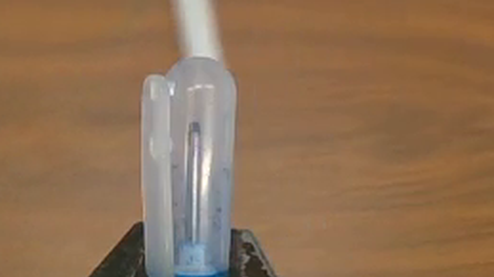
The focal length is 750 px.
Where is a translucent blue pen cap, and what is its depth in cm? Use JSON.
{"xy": [187, 104], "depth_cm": 11.5}
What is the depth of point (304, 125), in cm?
36.3
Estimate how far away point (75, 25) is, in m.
0.336
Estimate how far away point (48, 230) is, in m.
0.312
